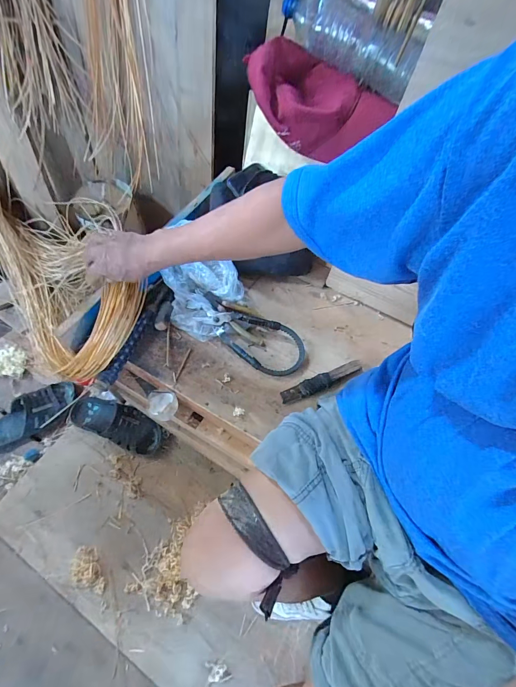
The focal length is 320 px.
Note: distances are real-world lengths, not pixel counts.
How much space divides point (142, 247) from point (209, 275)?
0.201m

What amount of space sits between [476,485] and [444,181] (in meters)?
0.237

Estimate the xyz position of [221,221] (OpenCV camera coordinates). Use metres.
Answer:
(-0.044, -0.146, 0.399)

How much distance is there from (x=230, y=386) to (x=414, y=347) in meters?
0.350

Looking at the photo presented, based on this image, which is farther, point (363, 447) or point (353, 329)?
point (353, 329)

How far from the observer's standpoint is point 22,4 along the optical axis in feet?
2.234

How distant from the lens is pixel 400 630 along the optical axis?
14.64 inches

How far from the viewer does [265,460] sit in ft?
1.342

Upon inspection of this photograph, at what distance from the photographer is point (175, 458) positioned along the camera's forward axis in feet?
2.545

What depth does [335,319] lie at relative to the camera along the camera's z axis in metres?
0.673

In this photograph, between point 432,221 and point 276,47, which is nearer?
point 432,221

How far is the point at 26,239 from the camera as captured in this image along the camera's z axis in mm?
1080

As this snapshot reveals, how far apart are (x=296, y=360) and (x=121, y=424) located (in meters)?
0.450

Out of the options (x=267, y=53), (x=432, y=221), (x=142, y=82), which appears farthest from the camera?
(x=142, y=82)

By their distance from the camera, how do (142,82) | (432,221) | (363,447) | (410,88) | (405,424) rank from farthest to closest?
(142,82) > (410,88) > (363,447) > (405,424) > (432,221)

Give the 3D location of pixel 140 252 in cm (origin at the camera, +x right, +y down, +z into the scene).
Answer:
(-16.0, -12.2, 44.3)

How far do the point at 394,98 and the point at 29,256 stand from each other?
1.065m

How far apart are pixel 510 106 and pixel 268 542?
0.422 m

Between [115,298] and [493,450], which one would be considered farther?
[115,298]

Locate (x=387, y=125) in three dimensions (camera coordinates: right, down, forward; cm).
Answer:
(9.6, -16.1, 24.9)

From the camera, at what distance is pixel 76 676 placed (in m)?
0.572

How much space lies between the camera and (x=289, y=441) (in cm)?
41.5

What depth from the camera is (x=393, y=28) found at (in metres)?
0.574
